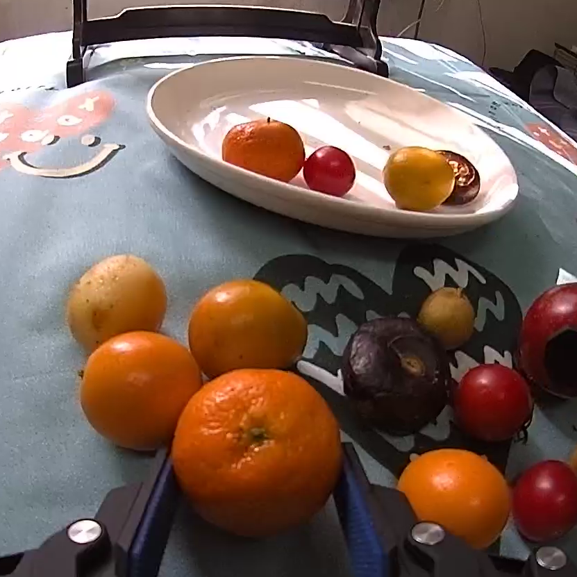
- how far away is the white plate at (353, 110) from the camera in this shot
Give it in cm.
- The white plate at (353, 110) lies at roughly 32.4 centimeters from the camera.
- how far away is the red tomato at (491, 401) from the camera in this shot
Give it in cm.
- The red tomato at (491, 401) lies at roughly 13.9 centimeters from the camera.
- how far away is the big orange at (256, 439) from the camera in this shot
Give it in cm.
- The big orange at (256, 439) lies at roughly 9.7 centimeters from the camera.
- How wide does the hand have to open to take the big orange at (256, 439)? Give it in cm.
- The physical width of the big orange at (256, 439) comes out to 4.3 centimeters.
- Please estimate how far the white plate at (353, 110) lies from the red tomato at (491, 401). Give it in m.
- The white plate at (353, 110) and the red tomato at (491, 401) sit about 0.289 meters from each other.
